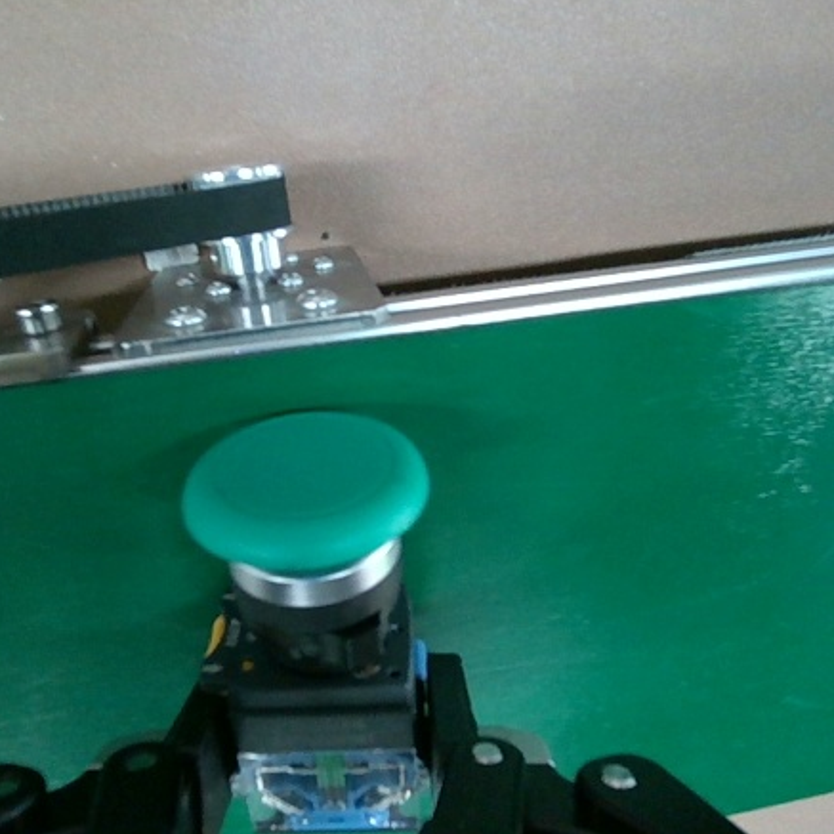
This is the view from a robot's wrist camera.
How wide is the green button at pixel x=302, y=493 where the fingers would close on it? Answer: 3.8 centimetres
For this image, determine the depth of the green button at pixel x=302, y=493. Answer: 11.5 centimetres
